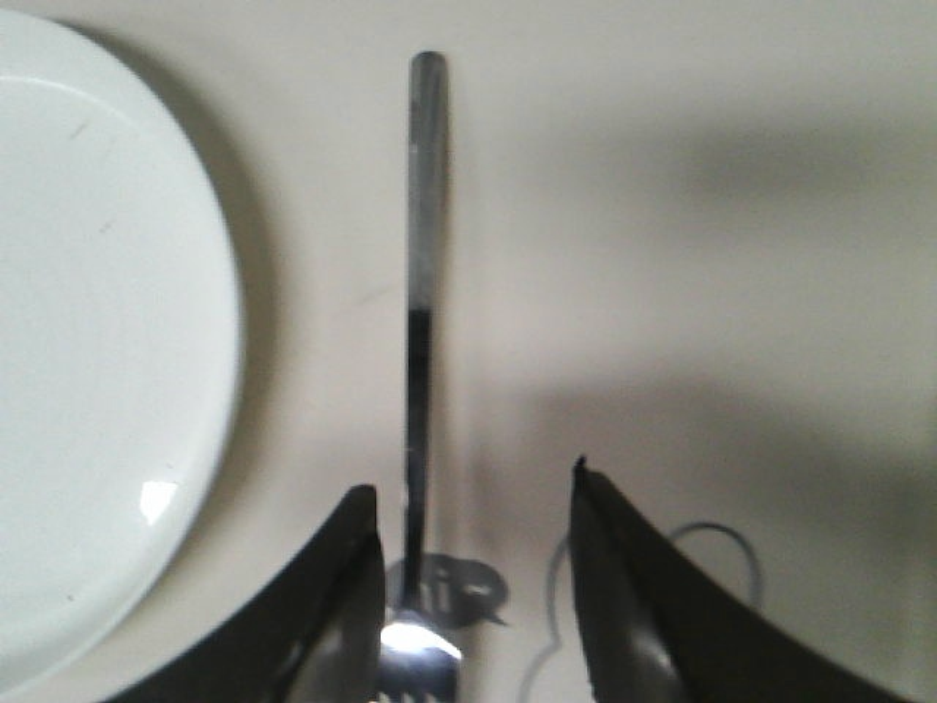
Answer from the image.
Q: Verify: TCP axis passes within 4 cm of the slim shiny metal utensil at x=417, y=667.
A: No.
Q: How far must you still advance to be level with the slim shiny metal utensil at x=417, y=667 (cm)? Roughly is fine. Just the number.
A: 3
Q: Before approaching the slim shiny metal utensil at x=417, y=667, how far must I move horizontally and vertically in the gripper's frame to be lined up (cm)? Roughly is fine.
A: left: 1 / down: 6
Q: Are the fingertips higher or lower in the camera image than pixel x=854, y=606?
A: Higher.
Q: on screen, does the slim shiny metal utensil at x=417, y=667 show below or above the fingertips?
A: Below.
